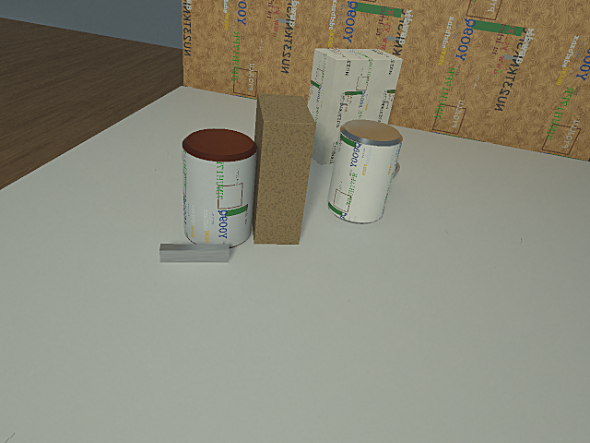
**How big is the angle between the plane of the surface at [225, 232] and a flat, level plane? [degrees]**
roughly 90°

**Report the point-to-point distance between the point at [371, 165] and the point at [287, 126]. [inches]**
roughly 5.1 inches

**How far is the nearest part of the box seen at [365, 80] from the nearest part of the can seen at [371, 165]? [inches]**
roughly 3.7 inches

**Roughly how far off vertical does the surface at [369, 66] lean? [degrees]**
roughly 0°

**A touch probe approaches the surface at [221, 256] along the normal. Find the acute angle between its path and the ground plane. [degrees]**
roughly 0°

